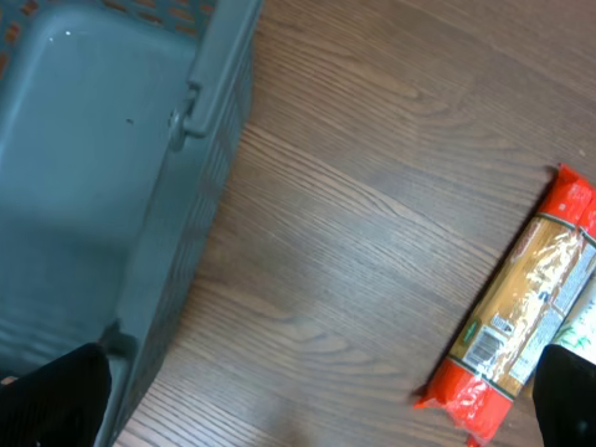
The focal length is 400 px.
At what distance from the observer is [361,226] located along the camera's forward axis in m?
0.43

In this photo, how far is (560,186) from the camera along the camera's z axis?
0.42 meters

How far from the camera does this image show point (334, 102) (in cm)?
44.3

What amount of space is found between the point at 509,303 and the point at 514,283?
22mm

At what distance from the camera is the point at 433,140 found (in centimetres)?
44.2

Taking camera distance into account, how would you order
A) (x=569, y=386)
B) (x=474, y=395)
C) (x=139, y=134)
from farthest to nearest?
1. (x=139, y=134)
2. (x=474, y=395)
3. (x=569, y=386)

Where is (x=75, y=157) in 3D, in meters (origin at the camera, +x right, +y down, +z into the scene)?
(-0.229, -0.068, 0.422)

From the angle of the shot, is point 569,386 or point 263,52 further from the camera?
point 263,52

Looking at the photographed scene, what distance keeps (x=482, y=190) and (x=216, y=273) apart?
0.999ft

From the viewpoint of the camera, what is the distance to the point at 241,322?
429 millimetres

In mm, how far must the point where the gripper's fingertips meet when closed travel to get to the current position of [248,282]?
342

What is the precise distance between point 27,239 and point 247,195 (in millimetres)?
225

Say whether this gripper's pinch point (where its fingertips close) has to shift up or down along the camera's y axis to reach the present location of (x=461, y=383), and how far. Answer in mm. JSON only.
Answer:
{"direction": "down", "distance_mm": 125}

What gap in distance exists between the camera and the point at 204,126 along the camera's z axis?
0.546 feet

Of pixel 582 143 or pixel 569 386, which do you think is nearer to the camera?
pixel 569 386

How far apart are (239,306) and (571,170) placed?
15.84 inches

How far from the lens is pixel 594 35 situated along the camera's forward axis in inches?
17.74

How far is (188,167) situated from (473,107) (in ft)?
1.25

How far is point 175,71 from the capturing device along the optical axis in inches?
16.70

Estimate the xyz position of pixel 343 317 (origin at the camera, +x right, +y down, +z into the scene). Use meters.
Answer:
(0.049, 0.100, 0.430)

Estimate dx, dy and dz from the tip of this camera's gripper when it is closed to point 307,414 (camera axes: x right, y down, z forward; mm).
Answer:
(7, 168, 330)

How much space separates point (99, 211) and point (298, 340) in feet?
0.80

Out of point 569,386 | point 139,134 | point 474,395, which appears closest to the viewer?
point 569,386

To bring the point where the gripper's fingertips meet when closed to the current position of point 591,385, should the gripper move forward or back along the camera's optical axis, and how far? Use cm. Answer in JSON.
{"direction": "back", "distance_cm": 2.3}

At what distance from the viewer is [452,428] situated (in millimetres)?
425

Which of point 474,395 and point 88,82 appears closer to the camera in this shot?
point 474,395

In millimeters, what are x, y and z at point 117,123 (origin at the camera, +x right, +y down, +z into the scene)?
(-186, -103, 424)
